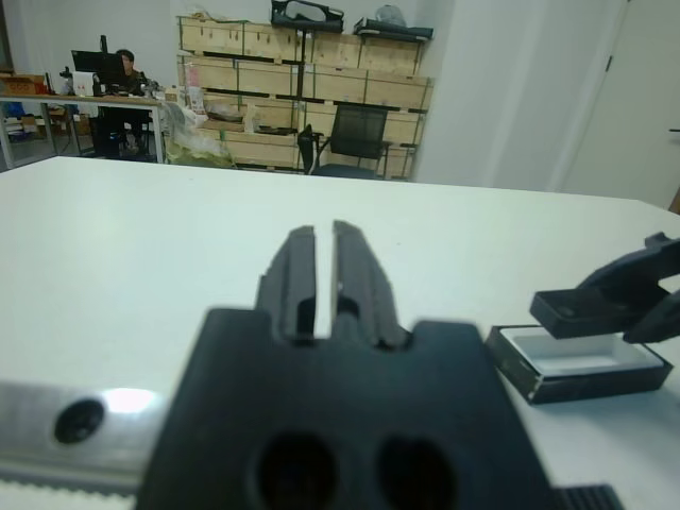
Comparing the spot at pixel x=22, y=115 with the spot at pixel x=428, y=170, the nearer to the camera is the spot at pixel x=428, y=170.
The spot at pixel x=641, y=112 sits seven feet from the camera.
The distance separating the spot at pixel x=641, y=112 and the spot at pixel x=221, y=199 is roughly eleven feet.
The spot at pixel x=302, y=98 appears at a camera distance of nine feet.
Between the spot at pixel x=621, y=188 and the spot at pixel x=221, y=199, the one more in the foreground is the spot at pixel x=221, y=199.
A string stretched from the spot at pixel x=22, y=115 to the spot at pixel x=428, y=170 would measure fifteen feet.
